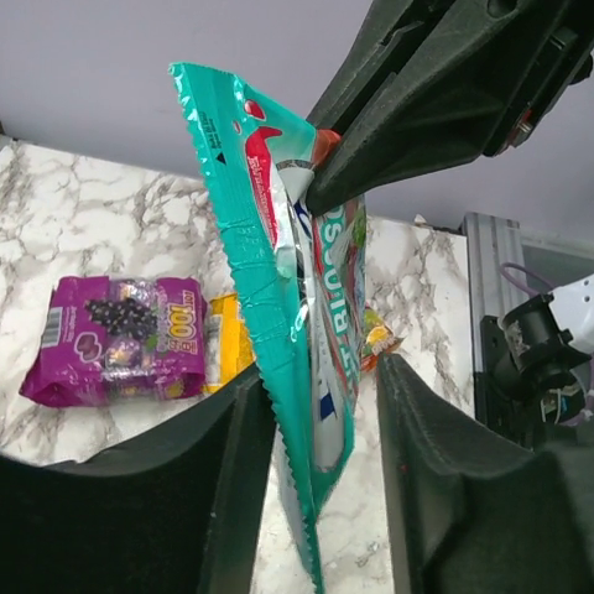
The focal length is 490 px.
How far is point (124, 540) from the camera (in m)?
0.05
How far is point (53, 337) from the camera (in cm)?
48.8
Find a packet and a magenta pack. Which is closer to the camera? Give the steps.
Packet: at (266, 249), depth ≈ 11.5 cm
Magenta pack: at (111, 340), depth ≈ 49.0 cm
Comparison: 11.5 < 49.0
Answer: packet
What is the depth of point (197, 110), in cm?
10.3
